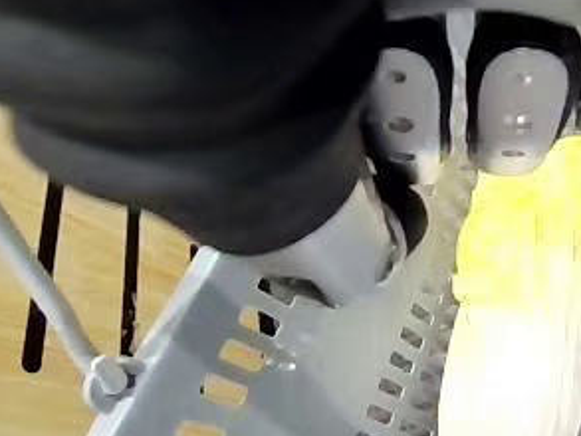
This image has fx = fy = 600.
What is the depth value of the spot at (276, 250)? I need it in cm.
8.8 centimetres
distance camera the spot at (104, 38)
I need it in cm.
5.4 centimetres
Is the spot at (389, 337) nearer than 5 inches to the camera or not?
no
